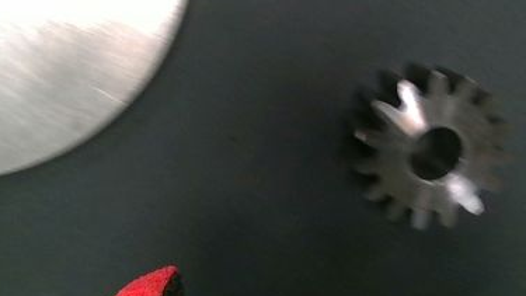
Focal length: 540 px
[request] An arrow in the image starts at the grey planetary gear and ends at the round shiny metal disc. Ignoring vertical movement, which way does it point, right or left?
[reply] left
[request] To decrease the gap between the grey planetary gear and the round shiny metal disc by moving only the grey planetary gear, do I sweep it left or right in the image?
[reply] left
